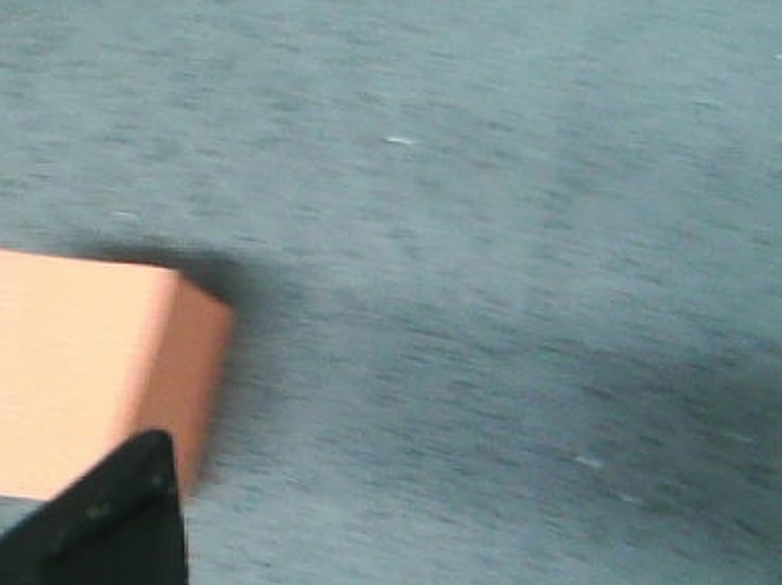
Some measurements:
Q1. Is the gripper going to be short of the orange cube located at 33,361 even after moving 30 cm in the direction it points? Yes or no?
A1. no

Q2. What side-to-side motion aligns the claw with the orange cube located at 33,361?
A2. The lateral move that lines the hand up with the orange cube located at 33,361 is 0.116 m left.

